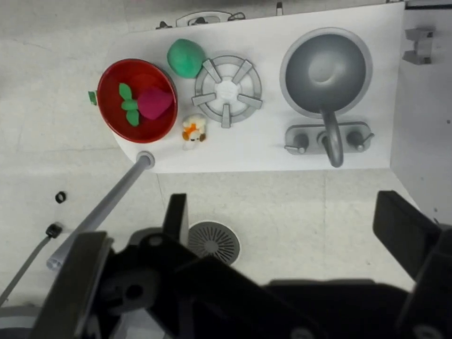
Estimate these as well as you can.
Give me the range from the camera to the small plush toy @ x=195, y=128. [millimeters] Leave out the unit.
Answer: 699
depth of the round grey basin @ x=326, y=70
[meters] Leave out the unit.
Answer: 0.64
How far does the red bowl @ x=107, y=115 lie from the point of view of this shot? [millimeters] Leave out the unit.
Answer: 679
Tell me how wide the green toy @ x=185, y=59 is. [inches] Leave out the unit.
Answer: 3
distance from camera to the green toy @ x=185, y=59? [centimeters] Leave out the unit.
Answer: 62
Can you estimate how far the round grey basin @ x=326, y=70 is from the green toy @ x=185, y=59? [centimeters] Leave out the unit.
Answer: 26
